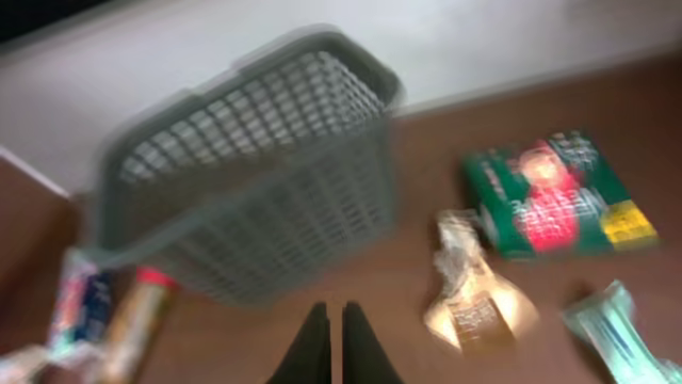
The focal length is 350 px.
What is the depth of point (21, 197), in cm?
96.1
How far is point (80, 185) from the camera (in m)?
1.03
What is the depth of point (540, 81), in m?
0.75
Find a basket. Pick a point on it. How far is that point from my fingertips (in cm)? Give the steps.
Where the fingertips would meet: pixel (337, 318), depth ~ 9.5 cm
Basket: pixel (245, 193), depth ~ 39.2 cm
Ahead = object depth - fingertip depth = 39.2 - 9.5 = 29.7 cm
Right of the fingertips ~ -10.4 cm
Down from the fingertips ~ -3.2 cm
Total distance = sqrt(ahead**2 + right**2 + down**2) = sqrt(29.7**2 + (-10.4)**2 + (-3.2)**2) = 31.6 cm
